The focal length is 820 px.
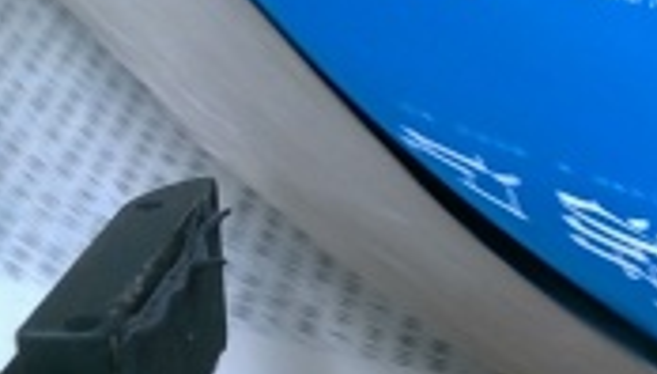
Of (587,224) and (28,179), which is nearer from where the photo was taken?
(587,224)

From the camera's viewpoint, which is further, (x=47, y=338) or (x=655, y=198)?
(x=655, y=198)

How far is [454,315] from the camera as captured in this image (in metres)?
0.145

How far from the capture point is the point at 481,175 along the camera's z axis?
162mm

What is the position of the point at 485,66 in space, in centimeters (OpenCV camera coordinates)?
(3.5, -2.7, 18.1)

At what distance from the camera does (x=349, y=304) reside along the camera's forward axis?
0.168m

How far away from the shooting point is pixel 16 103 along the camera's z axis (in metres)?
0.188

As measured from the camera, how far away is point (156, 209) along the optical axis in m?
0.090

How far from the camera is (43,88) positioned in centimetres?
19.0

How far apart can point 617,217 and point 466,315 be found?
0.128ft

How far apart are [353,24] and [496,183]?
0.170 feet

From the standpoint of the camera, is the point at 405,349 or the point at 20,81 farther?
the point at 20,81

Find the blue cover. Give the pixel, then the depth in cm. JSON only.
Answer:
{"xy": [613, 43], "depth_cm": 18.8}

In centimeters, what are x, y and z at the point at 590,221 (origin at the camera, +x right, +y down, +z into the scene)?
(5.1, 0.7, 15.7)

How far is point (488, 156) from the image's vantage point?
0.165m

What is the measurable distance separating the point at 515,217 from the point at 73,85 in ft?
0.342

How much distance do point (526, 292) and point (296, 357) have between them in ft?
0.164

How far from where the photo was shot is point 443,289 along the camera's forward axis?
0.470 ft

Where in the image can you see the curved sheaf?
[217, 77]
